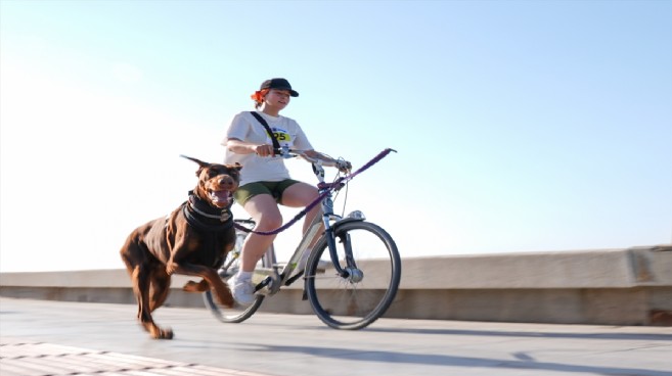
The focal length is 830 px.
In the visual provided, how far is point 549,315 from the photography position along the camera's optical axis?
19.8 feet

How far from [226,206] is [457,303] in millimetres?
2411

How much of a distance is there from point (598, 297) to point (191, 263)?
280 centimetres

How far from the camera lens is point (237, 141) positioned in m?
5.94

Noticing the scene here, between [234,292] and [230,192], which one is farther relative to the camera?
[234,292]

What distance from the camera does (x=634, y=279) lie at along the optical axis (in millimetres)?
5339

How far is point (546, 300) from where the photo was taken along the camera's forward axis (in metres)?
6.07

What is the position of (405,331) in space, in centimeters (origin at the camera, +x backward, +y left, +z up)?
(-578, -49, -100)

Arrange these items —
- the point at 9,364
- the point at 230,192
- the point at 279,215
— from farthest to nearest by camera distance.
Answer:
the point at 279,215 → the point at 230,192 → the point at 9,364

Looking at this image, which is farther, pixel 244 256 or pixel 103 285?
pixel 103 285

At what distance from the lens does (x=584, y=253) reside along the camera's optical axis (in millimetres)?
5608

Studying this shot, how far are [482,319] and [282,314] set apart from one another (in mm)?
2679

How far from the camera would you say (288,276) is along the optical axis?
245 inches

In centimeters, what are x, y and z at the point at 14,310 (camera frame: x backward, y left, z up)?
(-1021, 396, -151)

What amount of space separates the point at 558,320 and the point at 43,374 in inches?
144

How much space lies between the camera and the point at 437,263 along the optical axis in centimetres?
661

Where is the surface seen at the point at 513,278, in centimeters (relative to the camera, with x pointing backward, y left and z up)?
(-607, -130, -66)

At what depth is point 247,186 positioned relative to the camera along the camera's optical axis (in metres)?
6.15

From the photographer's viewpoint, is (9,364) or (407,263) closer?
(9,364)

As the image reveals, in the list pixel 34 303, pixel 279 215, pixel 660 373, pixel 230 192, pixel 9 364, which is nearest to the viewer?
pixel 660 373

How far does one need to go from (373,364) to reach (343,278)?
1.85 m

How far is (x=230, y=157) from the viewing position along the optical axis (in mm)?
6125

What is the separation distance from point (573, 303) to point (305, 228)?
200cm
